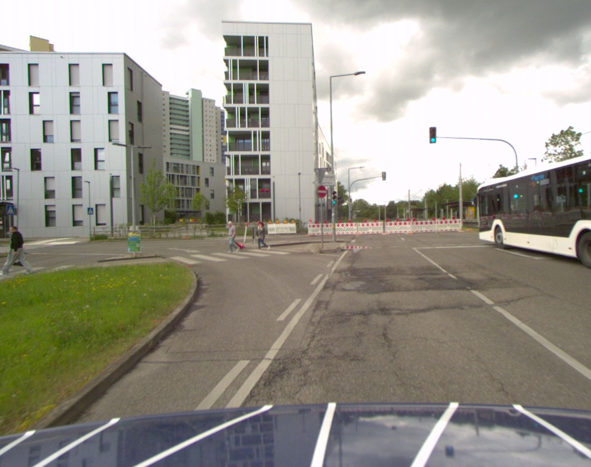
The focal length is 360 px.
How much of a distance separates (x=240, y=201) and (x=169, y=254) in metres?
20.6

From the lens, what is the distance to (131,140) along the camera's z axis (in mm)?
39287

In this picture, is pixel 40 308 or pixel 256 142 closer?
pixel 40 308

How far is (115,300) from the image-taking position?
7155 mm

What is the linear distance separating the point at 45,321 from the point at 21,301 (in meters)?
1.74

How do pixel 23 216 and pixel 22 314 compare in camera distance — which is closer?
pixel 22 314

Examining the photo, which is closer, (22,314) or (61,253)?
(22,314)

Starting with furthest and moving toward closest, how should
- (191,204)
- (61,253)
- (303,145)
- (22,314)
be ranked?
(191,204) → (303,145) → (61,253) → (22,314)

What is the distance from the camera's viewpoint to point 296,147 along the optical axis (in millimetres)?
42982

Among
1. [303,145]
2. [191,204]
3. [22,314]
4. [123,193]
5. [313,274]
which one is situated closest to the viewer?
[22,314]

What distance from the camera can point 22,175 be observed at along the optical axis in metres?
38.5

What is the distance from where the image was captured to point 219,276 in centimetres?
1148

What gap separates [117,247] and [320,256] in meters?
17.4

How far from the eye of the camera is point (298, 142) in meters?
43.0

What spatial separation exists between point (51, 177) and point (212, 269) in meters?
33.8

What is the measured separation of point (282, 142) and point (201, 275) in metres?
33.3

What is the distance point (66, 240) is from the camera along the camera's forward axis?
33.4 m

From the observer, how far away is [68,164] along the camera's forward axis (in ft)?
125

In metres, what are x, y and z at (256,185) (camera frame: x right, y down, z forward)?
(-4.70, -5.74, 43.33)

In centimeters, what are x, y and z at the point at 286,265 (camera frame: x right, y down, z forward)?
(-36, 115, 1324)

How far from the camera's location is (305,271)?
11.4 meters

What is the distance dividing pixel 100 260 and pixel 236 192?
23149 mm

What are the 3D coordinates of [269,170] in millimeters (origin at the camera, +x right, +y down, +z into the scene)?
(-3202, -7466, 43281)
